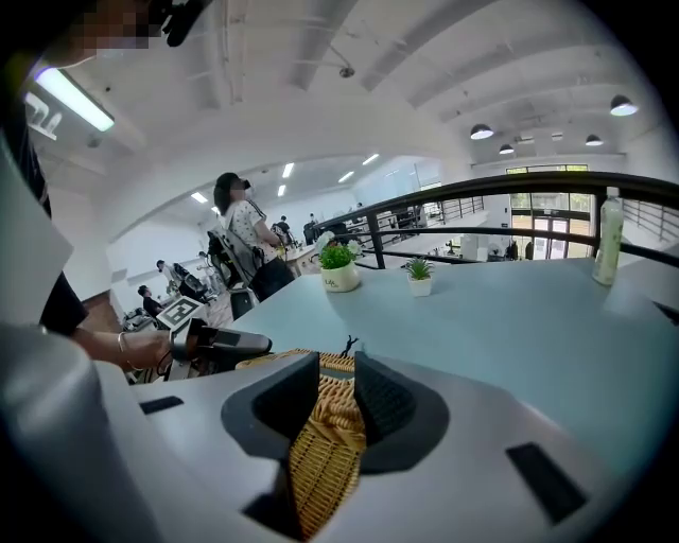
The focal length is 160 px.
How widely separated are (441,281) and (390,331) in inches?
8.39

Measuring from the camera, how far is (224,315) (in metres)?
2.724

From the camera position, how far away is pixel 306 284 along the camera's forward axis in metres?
0.665

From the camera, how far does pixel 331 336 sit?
31.9 centimetres

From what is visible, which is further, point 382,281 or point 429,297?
point 382,281

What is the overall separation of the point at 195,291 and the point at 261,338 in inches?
175.73

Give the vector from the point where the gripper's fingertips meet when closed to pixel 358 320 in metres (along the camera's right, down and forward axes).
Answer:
(0.048, 0.050, 0.237)

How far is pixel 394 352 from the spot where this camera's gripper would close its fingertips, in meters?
0.176

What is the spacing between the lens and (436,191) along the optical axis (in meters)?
0.708

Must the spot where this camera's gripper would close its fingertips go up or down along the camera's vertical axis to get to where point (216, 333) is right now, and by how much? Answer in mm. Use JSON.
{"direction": "down", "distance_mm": 28}

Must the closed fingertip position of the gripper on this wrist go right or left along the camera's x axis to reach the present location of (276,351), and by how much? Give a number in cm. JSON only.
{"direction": "left", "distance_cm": 13.0}

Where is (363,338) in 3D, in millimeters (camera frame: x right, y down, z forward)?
(45, 122, 287)

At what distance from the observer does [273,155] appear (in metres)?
1.998

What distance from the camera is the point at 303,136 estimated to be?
2106 millimetres

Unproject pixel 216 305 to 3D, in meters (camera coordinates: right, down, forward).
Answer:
(-3.100, 0.812, 3.455)

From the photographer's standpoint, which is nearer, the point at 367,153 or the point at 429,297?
the point at 429,297

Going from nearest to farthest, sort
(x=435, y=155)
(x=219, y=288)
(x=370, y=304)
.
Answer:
(x=370, y=304) < (x=435, y=155) < (x=219, y=288)

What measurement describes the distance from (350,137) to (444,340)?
3433 mm

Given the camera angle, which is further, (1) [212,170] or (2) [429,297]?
(1) [212,170]

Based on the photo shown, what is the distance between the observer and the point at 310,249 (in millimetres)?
1791

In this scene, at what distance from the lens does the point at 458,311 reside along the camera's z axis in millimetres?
263

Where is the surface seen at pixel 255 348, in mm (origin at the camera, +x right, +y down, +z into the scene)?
(-112, 100, 189)

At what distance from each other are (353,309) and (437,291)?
20.9 cm

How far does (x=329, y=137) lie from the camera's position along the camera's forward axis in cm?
227.7

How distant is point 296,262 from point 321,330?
48.83 inches

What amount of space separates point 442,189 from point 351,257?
64.7 cm

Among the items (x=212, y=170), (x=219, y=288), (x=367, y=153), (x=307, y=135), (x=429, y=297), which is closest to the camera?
(x=429, y=297)
